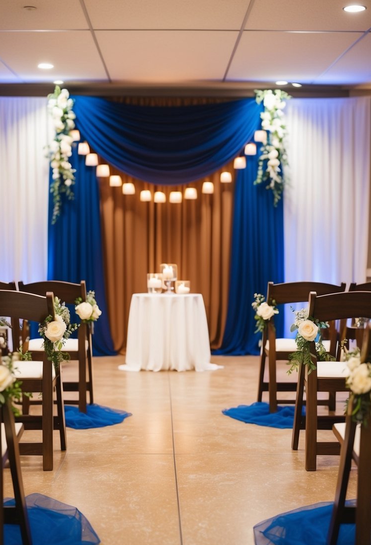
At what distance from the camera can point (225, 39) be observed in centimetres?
578

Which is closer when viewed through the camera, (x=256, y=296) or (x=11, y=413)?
(x=11, y=413)

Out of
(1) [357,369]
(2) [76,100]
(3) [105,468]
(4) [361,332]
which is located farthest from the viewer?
(2) [76,100]

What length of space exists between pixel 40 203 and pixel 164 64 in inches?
88.5

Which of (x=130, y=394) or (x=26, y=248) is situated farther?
(x=26, y=248)

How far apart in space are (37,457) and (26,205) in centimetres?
438

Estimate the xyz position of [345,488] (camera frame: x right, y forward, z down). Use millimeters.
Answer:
(617, 2473, 830)

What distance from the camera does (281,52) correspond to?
6222mm

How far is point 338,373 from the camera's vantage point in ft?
12.3

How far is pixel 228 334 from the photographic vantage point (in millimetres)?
7723

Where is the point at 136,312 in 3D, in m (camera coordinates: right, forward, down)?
(-0.49, 6.37, 0.40)

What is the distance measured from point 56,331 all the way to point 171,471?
100cm

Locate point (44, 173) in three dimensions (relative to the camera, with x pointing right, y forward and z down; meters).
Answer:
(-1.68, 7.59, -1.18)

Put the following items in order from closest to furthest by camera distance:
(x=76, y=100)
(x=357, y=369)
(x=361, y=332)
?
(x=357, y=369) → (x=361, y=332) → (x=76, y=100)

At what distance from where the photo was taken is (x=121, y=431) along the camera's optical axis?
4.30 meters

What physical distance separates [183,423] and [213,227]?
364 cm

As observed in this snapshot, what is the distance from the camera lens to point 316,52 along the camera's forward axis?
620cm

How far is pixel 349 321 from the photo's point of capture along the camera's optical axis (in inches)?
236

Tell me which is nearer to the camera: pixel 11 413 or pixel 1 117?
pixel 11 413

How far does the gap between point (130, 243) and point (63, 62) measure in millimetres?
2244

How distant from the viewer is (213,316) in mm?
7739

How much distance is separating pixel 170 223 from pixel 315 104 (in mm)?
2292

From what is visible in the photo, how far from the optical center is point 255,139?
759cm
